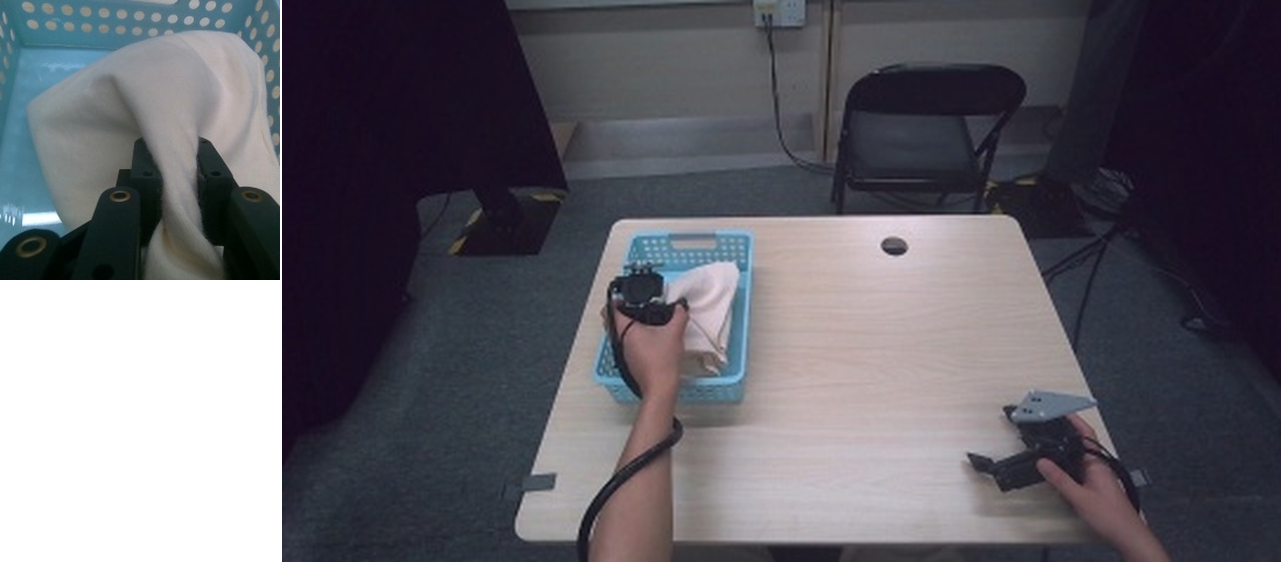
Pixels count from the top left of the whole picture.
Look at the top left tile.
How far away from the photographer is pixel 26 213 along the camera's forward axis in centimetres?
16.7

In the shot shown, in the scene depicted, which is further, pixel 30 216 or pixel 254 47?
pixel 254 47

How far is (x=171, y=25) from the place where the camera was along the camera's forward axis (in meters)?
0.228

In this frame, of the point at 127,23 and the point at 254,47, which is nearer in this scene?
the point at 254,47

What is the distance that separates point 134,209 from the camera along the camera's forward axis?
0.218 feet

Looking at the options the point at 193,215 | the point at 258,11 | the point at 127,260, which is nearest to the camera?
the point at 127,260

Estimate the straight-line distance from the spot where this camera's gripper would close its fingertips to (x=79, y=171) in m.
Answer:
0.051

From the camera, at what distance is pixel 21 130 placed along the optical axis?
0.637 feet

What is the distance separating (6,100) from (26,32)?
6.9 centimetres

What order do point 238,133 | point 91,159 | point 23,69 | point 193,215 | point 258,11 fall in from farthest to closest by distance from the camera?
point 23,69 > point 258,11 > point 238,133 > point 91,159 > point 193,215

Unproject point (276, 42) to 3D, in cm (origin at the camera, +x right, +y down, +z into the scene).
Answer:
(9.9, -7.1, 18.0)

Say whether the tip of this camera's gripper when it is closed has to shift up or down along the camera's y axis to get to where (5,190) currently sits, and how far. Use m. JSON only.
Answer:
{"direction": "down", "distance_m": 0.027}

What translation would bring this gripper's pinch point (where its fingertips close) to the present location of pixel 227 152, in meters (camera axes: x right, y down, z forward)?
(0.044, 0.000, 0.048)

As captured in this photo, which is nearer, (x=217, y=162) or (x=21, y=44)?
(x=217, y=162)

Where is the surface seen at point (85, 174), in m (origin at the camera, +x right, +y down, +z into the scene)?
(-0.029, 0.018, 0.135)

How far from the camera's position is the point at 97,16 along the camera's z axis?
0.710ft

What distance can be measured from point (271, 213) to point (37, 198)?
0.498 feet

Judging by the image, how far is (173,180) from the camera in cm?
8.2

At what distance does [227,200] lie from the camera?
77 mm

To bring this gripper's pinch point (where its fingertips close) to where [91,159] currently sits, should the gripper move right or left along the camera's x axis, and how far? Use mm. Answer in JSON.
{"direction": "left", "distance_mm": 38}

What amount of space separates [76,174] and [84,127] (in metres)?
0.026

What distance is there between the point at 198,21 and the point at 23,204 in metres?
0.207

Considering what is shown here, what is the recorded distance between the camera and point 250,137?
167 millimetres

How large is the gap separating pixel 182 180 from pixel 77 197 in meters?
0.073

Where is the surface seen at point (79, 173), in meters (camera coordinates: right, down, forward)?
(-0.032, 0.018, 0.137)

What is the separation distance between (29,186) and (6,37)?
117mm

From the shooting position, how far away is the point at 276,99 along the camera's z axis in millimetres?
179
